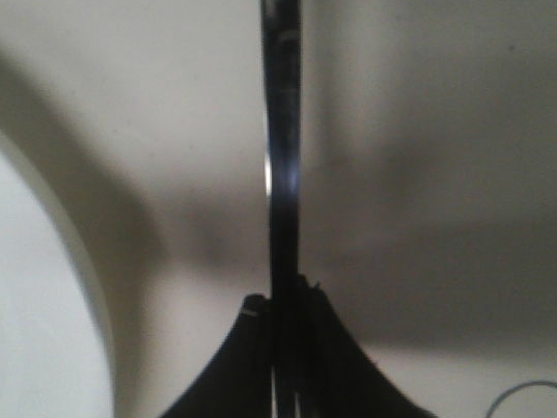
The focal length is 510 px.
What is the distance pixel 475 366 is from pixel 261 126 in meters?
0.086

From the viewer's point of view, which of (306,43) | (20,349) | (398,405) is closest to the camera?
(398,405)

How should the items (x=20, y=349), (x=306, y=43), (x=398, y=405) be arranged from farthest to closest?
1. (x=20, y=349)
2. (x=306, y=43)
3. (x=398, y=405)

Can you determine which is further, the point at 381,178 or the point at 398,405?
the point at 381,178

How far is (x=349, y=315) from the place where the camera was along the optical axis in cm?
14.0

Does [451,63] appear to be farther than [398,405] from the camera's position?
Yes

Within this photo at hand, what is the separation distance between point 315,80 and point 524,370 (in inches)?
3.74

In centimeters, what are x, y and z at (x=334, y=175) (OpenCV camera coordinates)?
(1.4, -0.8, 13.0)

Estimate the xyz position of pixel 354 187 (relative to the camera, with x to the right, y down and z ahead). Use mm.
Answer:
(19, -6, 130)

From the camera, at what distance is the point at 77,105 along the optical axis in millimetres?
130

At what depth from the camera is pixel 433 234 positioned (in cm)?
13.1

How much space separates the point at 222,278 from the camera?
5.49 inches

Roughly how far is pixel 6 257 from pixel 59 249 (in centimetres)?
2.0

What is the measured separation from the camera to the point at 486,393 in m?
0.143

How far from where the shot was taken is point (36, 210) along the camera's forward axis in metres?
0.130

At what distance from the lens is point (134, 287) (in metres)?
0.142

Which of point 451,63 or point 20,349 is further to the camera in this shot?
point 20,349

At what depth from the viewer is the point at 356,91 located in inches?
4.88

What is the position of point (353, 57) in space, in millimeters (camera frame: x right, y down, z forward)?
(18, -36, 122)

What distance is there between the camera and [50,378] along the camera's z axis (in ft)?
0.490

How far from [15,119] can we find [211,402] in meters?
0.097

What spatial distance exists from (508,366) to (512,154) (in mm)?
58

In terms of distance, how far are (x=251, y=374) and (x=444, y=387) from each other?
0.083 meters
